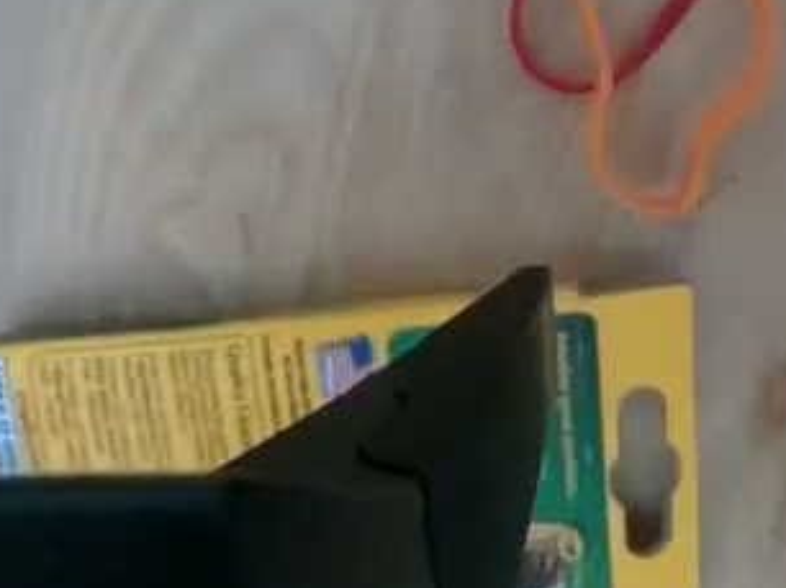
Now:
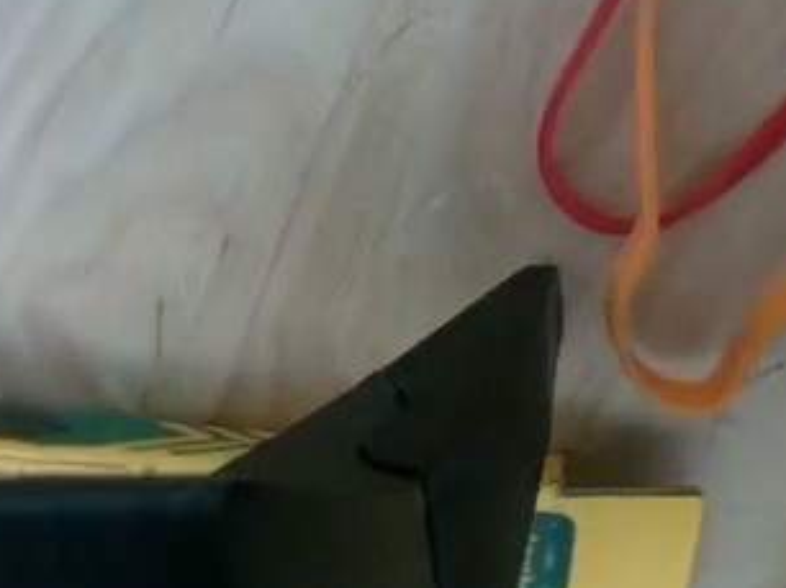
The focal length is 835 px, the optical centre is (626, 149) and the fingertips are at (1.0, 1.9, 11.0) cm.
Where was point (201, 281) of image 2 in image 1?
[273, 191]
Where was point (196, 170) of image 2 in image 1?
[256, 105]
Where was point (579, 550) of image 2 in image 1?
[602, 343]
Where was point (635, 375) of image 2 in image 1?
[622, 198]
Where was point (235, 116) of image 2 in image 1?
[278, 58]
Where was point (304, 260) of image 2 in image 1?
[349, 163]
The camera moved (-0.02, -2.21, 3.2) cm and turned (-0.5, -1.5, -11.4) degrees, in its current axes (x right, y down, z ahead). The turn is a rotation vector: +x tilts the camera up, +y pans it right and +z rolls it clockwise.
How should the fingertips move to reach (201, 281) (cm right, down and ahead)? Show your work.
In image 1: (273, 191)
Lens distortion: small
With the camera's turn undone = (273, 191) rotated by (0.5, 1.5, 11.4) degrees = (298, 116)
Shift in y = 116 − 281 = -165 px
Pixels from centre = 116 − 149 = -33 px
Depth = (focal length × move down − pixels from centre × move ahead) ÷ shift = (835 × (-2.21) − (-33) × 3.2) ÷ (-165) = (-1845.35 − (-105.6)) ÷ (-165) = -1739.75 ÷ (-165) = 10.5 cm
Right of the camera = (x − centre x) × depth ÷ focal length = (201 − 626) × 10.5 ÷ 835 = -5.3 cm
Down from the camera = (y − centre y) × depth ÷ focal length = (281 − 149) × 10.5 ÷ 835 = 1.7 cm
From the fingertips = (right, down, depth) − fingertips = (-5.3, 1.7, 10.5) − (1.0, 1.9, 11.0) = (-6.3, -0.2, -0.5) cm
Would the fingertips close on that exact spot? no
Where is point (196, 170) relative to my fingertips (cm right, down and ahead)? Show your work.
In image 1: (256, 105)
Lens distortion: small
With the camera's turn undone = (256, 105) rotated by (0.5, 1.5, 11.4) degrees = (298, 29)
Shift in y = 29 − 170 = -141 px
Pixels from centre = 29 − 149 = -120 px
Depth = (focal length × move down − pixels from centre × move ahead) ÷ shift = (835 × (-2.21) − (-120) × 3.2) ÷ (-141) = (-1845.35 − (-384)) ÷ (-141) = -1461.35 ÷ (-141) = 10.4 cm
Right of the camera = (x − centre x) × depth ÷ focal length = (196 − 626) × 10.4 ÷ 835 = -5.4 cm
Down from the camera = (y − centre y) × depth ÷ focal length = (170 − 149) × 10.4 ÷ 835 = 0.3 cm
From the fingertips = (right, down, depth) − fingertips = (-5.4, 0.3, 10.4) − (1.0, 1.9, 11.0) = (-6.4, -1.6, -0.6) cm
Would the fingertips close on that exact spot? no
